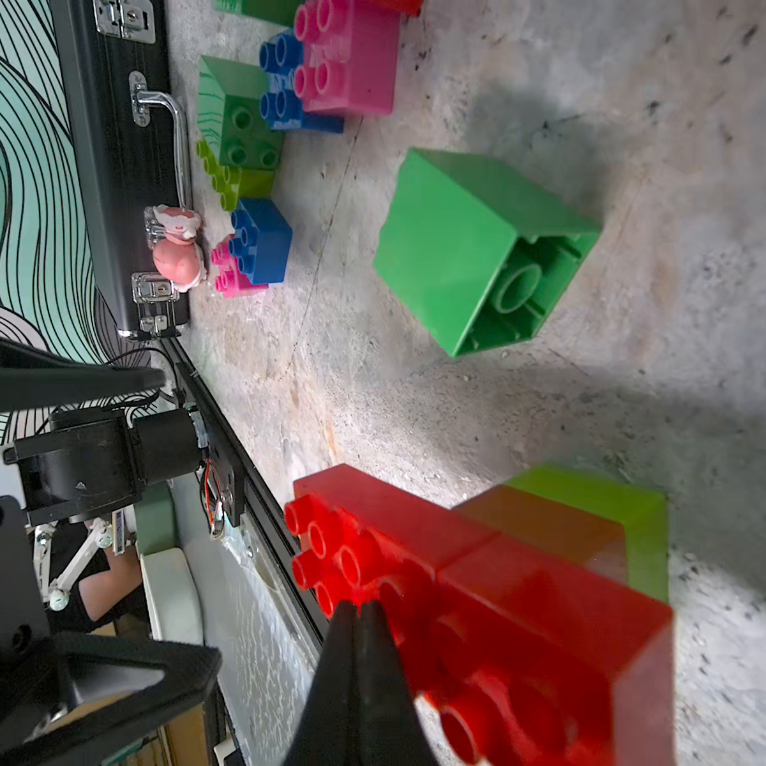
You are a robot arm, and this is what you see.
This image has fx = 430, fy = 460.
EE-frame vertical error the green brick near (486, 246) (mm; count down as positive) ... -71
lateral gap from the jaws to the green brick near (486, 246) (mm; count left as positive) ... -27
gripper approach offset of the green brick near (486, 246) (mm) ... 28
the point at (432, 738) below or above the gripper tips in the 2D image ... below
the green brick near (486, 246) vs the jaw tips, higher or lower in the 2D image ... higher
